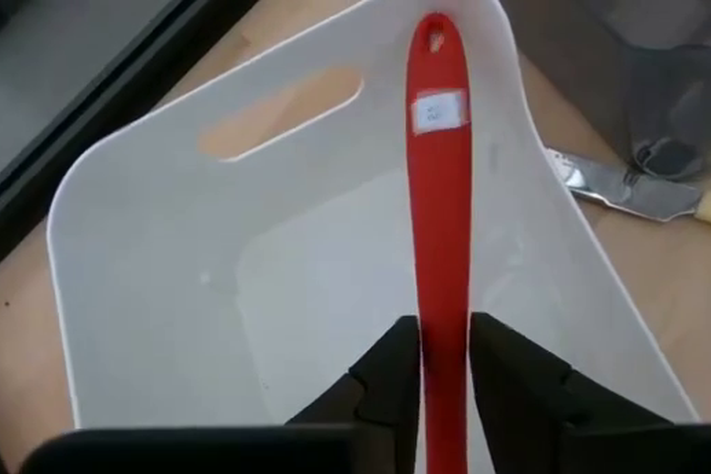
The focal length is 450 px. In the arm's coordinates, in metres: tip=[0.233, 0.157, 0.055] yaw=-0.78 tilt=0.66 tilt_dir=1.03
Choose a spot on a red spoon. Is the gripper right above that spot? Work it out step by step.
Red spoon: pixel (435, 206)
Where the gripper would land: (439, 329)
Gap right in the image: about 0.002 m
Gap up in the image: about 0.023 m
Image right, in the arm's axes = (cos(yaw), sin(yaw)) = (cos(-0.78), sin(-0.78)) = (0.711, -0.703)
Image up, in the arm's axes = (-sin(yaw), cos(yaw)) = (0.703, 0.711)
Move = gap right * image right + gap up * image up = 0.002 * (0.711, -0.703) + 0.023 * (0.703, 0.711) = (0.018, 0.015) m
New position = tip + move = (0.233, 0.157) + (0.018, 0.015) = (0.251, 0.172) m
Length of the move = sqrt(0.018^2 + 0.015^2) = 0.023 m
Lined up (within 0.02 m)? 0.023 >= 0.02, so no
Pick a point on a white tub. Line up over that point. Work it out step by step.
White tub: pixel (161, 261)
Where the gripper would land: (439, 329)
Gap right in the image: about -0.116 m
Gap up in the image: about 0.035 m
Image right, in the arm's axes = (cos(yaw), sin(yaw)) = (cos(-0.78), sin(-0.78)) = (0.711, -0.703)
Image up, in the arm's axes = (-sin(yaw), cos(yaw)) = (0.703, 0.711)
Move = gap right * image right + gap up * image up = -0.116 * (0.711, -0.703) + 0.035 * (0.703, 0.711) = (-0.058, 0.106) m
New position = tip + move = (0.233, 0.157) + (-0.058, 0.106) = (0.175, 0.263) m
Length of the move = sqrt((-0.058)^2 + 0.106^2) = 0.121 m
Lined up already (within 0.02 m)? 0.121 >= 0.02, so no
